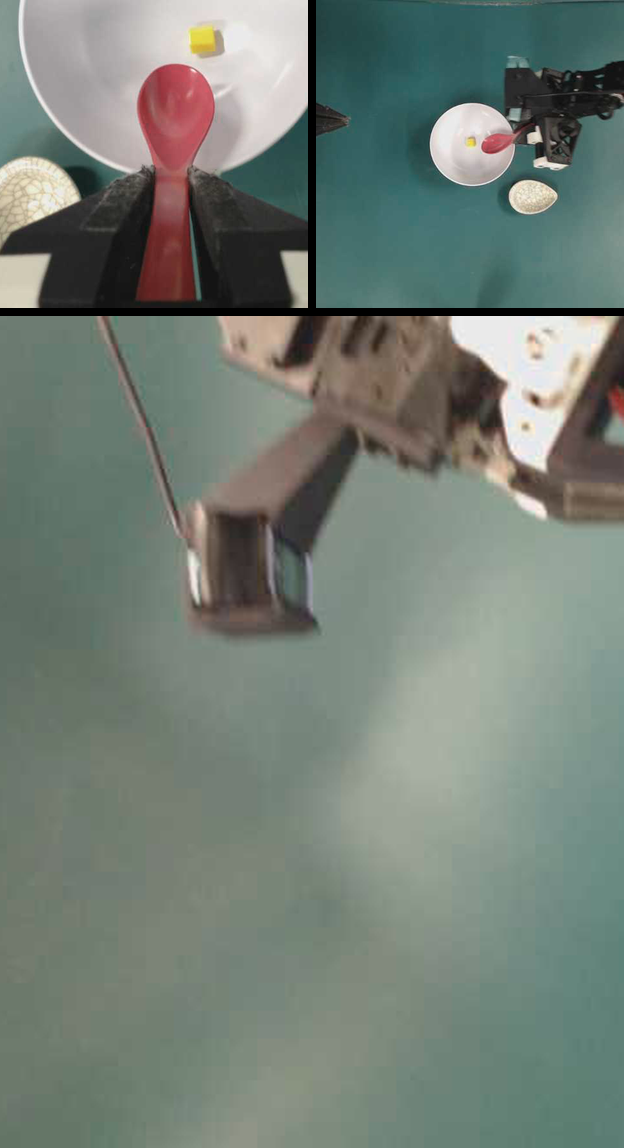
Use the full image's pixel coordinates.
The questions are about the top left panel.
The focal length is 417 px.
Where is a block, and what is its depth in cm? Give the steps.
Location: (201, 39)
Edges: (201, 26), (203, 52)
Size in pixels = √((203 − 201)² + (52 − 26)²) = 26 px
Real size ≈ 1.4 cm
Depth = focal length × real size ÷ size in pixels = 417 × 1.4 ÷ 26 = 22.5 cm
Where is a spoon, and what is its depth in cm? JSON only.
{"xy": [175, 121], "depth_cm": 19.8}
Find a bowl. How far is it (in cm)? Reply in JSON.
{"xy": [79, 77], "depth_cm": 22.8}
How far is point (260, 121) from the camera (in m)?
0.22
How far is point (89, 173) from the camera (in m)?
0.28
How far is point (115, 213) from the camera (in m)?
0.10
